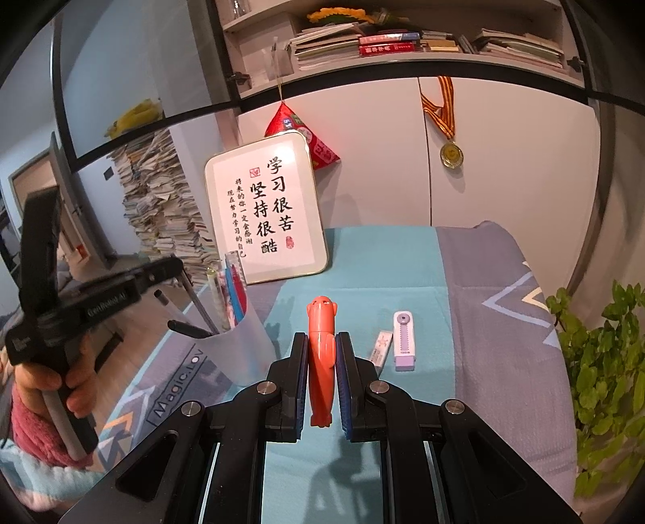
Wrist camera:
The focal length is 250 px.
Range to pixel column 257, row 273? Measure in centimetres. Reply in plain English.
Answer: Along the camera's viewing axis, pixel column 257, row 273 is 41.4 centimetres out.
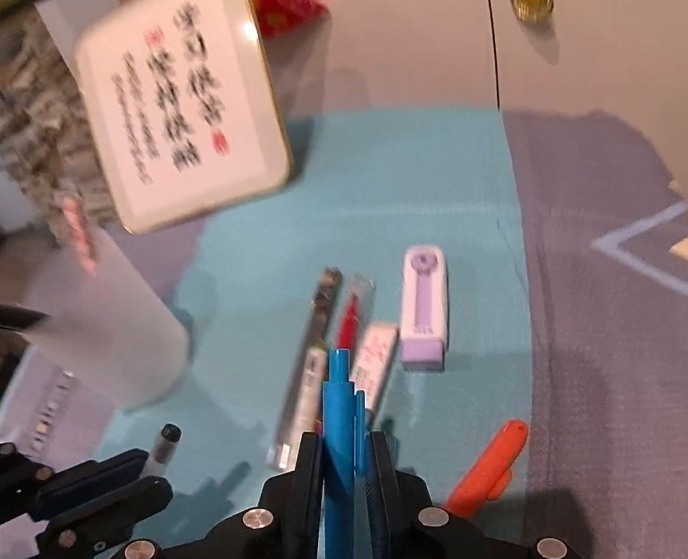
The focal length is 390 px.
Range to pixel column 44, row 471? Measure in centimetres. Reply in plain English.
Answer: Along the camera's viewing axis, pixel column 44, row 471 is 10.5 centimetres out.
